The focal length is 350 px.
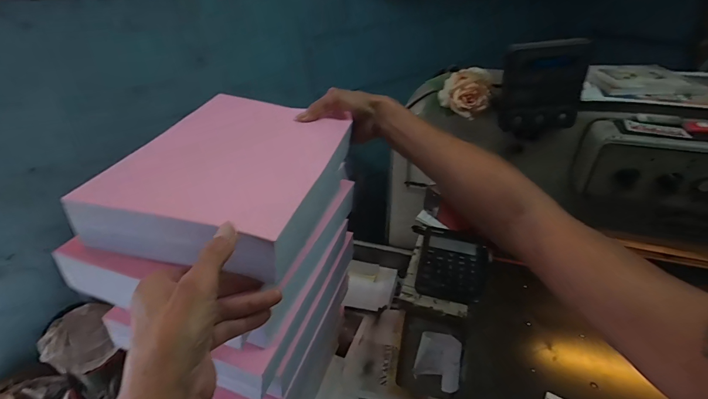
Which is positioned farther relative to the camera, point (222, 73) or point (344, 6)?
point (344, 6)

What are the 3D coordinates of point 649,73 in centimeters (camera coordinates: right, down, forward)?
(56.7, -24.3, 67.7)

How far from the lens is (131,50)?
0.952 m

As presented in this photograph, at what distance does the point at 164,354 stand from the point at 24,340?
140.0 cm

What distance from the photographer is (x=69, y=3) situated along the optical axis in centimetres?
83.2

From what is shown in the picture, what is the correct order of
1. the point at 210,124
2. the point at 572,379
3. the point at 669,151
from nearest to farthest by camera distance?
the point at 210,124
the point at 669,151
the point at 572,379

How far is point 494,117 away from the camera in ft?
2.162

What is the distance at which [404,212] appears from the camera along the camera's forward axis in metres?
0.908

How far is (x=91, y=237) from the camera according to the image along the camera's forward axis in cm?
34.6

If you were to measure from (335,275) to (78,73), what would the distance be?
2.905ft

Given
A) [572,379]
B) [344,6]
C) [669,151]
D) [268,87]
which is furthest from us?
[344,6]

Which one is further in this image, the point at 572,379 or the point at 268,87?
the point at 268,87

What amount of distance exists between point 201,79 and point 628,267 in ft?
3.681

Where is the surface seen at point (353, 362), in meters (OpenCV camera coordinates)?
(-0.002, 0.362, 0.785)

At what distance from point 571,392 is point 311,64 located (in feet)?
3.947

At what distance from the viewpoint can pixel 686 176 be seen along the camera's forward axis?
1.960 ft

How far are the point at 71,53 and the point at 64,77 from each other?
6.6 cm

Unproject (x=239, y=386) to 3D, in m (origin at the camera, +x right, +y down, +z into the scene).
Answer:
(-0.131, 0.215, 0.405)

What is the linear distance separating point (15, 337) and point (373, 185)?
4.402 feet

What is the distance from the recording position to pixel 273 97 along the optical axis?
1.173m

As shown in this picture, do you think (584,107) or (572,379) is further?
(572,379)

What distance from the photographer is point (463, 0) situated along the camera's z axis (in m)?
1.357

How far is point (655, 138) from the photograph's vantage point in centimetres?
57.2
